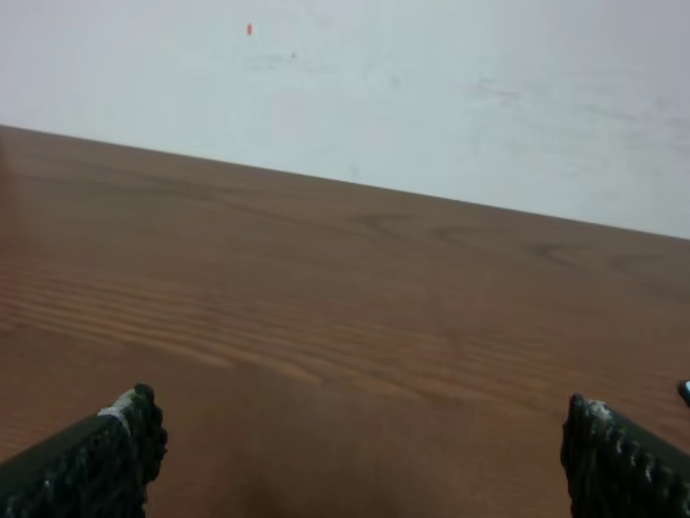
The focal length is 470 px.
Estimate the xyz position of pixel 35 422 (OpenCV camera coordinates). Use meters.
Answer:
(-0.177, 0.093, 0.274)

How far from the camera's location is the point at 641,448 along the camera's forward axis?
0.076 metres

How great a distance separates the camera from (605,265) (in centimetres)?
50.9

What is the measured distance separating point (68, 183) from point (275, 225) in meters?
0.238

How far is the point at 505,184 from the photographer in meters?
0.592

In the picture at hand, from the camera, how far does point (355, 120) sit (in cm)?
57.7

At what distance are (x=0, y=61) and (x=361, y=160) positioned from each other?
0.470 meters

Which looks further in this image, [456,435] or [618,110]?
[618,110]

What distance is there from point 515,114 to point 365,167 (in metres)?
0.193

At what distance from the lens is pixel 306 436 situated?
283 millimetres

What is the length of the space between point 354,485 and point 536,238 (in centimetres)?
39.3

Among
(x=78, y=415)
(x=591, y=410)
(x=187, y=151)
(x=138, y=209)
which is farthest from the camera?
(x=187, y=151)

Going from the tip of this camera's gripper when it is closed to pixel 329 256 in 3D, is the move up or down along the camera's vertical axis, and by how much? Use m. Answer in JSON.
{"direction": "up", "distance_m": 0.036}

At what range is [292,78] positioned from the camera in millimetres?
562

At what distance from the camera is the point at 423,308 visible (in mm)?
404

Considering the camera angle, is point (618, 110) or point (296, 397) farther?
point (618, 110)

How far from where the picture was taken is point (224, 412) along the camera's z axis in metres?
0.293

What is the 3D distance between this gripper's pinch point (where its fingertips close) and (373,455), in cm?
20.0

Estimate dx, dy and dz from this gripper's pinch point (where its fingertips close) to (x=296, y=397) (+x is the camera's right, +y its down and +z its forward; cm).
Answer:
(-3.5, 5.7, 21.2)

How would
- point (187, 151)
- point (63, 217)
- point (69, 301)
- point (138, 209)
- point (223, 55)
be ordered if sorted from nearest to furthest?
point (69, 301), point (63, 217), point (138, 209), point (223, 55), point (187, 151)

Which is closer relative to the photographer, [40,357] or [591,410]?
[591,410]

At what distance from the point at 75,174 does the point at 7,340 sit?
0.940 ft

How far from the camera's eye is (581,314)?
1.383 ft

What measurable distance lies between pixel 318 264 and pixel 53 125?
1.478 feet

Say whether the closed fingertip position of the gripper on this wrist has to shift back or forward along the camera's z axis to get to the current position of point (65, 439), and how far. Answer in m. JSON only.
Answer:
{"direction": "back", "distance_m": 0.019}

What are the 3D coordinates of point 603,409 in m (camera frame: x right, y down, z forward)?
(0.052, 0.030, 0.090)

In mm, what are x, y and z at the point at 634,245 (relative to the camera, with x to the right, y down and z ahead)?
(360, -17, 560)
